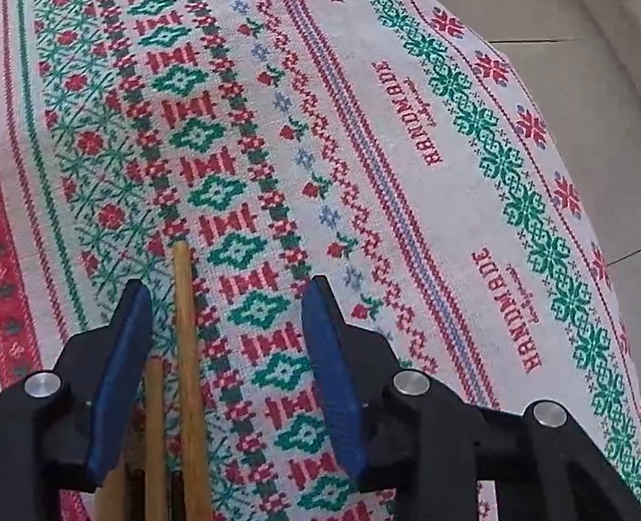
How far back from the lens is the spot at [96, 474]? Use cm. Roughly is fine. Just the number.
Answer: 7
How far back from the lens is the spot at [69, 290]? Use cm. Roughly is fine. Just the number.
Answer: 12
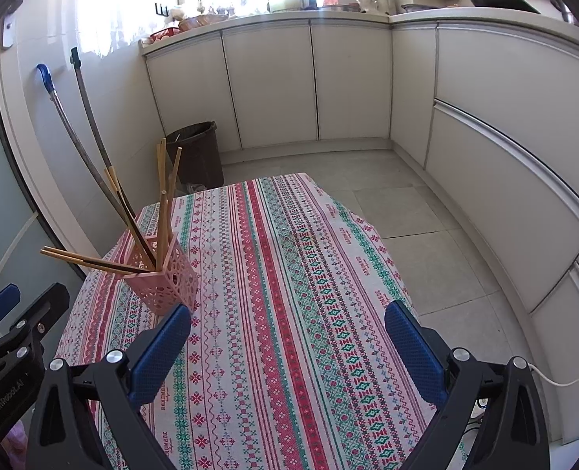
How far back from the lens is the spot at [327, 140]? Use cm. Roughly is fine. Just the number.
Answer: 121
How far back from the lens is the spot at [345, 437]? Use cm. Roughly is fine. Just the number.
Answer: 18
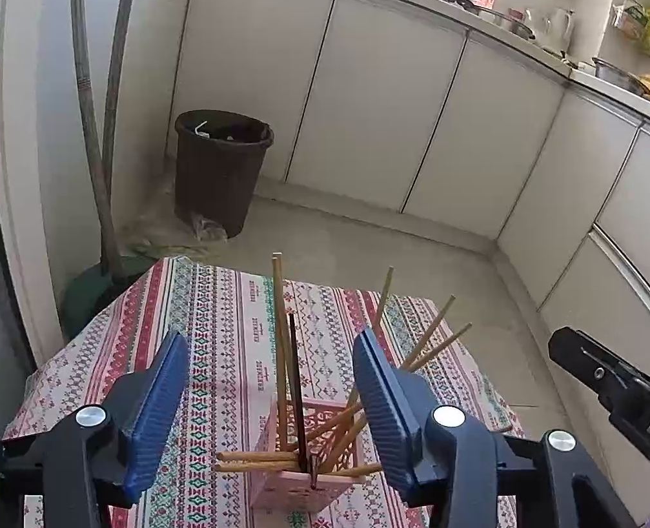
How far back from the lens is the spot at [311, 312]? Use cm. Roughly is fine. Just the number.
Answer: 55
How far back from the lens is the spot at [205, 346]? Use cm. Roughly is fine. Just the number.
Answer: 45
